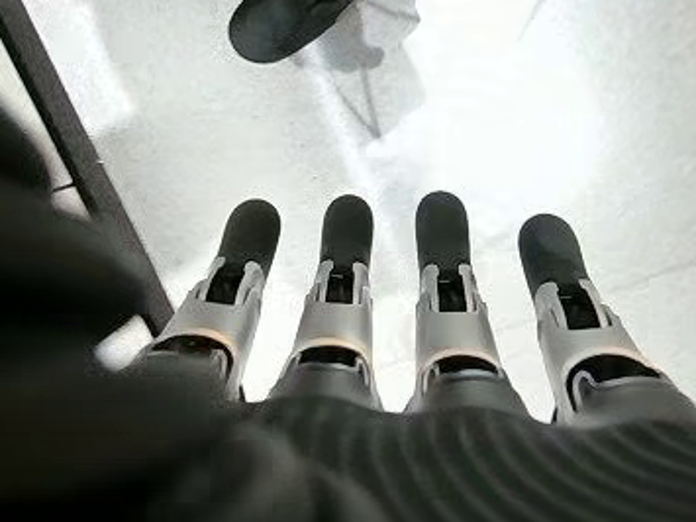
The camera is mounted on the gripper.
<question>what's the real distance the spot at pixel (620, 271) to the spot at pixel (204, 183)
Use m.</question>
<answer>About 0.418 m apart.</answer>
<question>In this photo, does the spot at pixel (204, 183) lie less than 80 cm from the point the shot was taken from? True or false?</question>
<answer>true</answer>
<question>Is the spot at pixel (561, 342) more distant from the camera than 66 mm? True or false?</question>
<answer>true</answer>
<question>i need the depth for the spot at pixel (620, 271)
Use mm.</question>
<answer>The spot at pixel (620, 271) sits about 571 mm away.</answer>
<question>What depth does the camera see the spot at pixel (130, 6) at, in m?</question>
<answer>Close to 0.545 m.</answer>
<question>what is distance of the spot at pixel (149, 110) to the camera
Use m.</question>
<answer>The camera is 0.569 m from the spot at pixel (149, 110).</answer>
